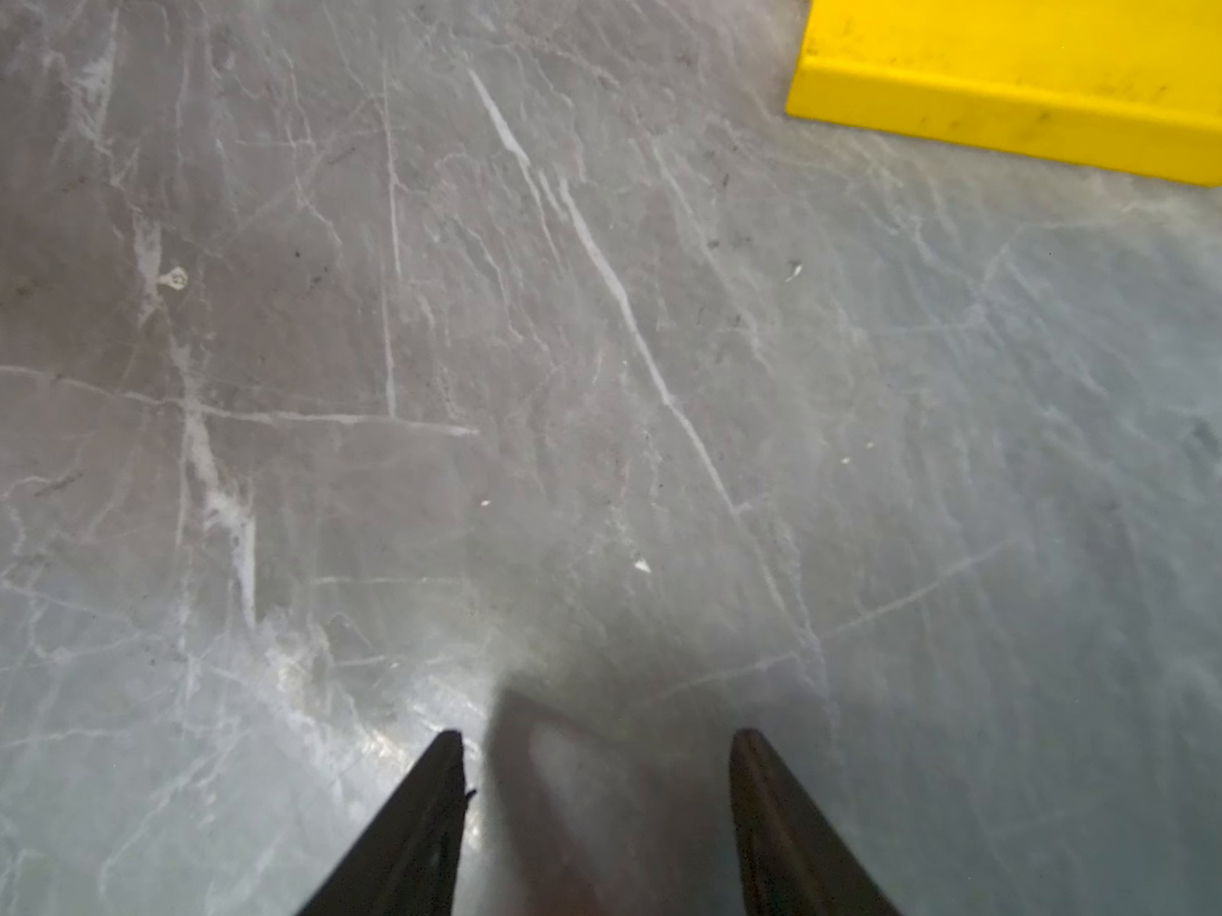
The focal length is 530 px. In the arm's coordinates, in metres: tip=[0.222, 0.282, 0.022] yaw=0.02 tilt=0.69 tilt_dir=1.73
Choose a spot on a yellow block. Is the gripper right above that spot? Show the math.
Yellow block: pixel (1144, 86)
Spot straight below the gripper: (606, 743)
Gap right in the picture ≈ 0.106 m
Gap up in the picture ≈ 0.117 m
Picture right, in the arm's axes = (cos(yaw), sin(yaw)) = (cos(0.02), sin(0.02)) = (1.000, 0.020)
Picture up, in the arm's axes = (-sin(yaw), cos(yaw)) = (-0.020, 1.000)
Move = gap right × picture right + gap up × picture up = 0.106 × (1.000, 0.020) + 0.117 × (-0.020, 1.000) = (0.104, 0.119) m
Goal = tip + move = (0.222, 0.282) + (0.104, 0.119) = (0.326, 0.401) m
Length of the move = √(0.104² + 0.119²) = 0.158 m
Lined up (within 0.02 m)? 0.158 ≥ 0.02, so no
